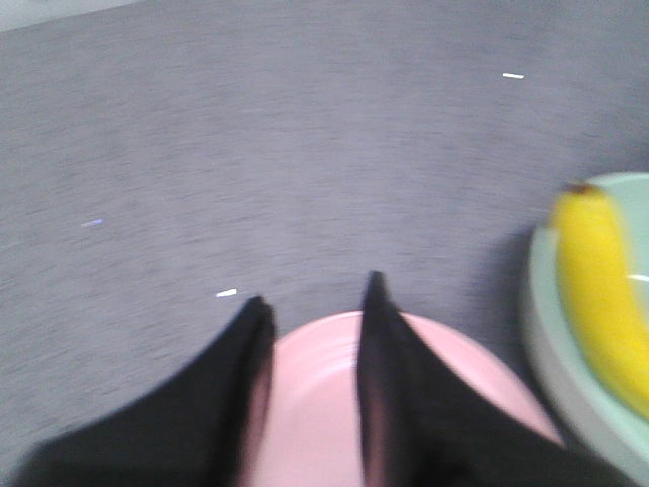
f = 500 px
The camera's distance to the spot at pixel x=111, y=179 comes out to 40 cm.
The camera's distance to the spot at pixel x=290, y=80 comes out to 49 cm.
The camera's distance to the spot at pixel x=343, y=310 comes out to 35 cm.
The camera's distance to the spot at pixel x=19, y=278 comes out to 35 cm.
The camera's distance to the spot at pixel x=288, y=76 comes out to 49 cm.
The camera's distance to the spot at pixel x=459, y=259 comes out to 38 cm.
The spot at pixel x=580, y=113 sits 49 cm from the camera.
